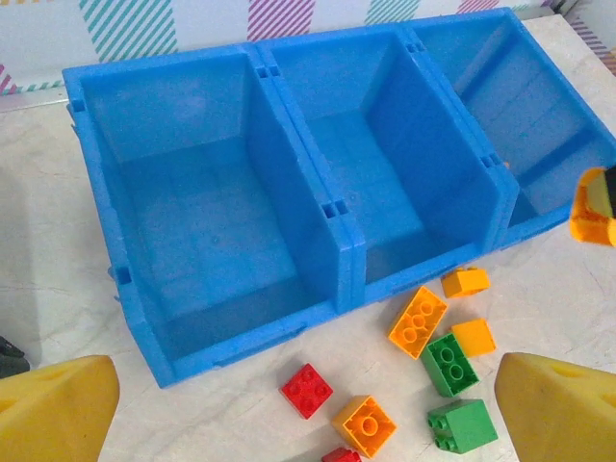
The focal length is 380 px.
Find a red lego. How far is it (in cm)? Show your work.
Pixel: (306, 390)
Edge pixels: (293, 377), (321, 405)
Size in the image = sqrt((321 - 293)**2 + (405 - 377)**2) = 40 px
Real size ~ 3.2 cm
Distance = focal length * real size / size in the image = 380 * 3.2 / 40 = 30.4 cm
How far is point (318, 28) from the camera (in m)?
0.51
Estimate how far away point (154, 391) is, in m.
0.30
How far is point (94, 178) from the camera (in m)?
0.25
